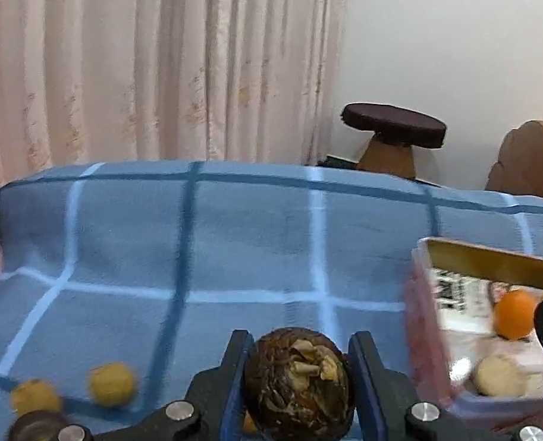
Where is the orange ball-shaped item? The orange ball-shaped item is in the open box on the right.
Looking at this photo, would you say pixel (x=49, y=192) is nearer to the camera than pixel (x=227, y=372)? No.
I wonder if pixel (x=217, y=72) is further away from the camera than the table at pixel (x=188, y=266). Yes.
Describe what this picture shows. A gripper holds a dark round object over a table with a blue checked cloth, with small round items and an open box on it, and a curtain and stool behind.
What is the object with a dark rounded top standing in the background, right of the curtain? A stool
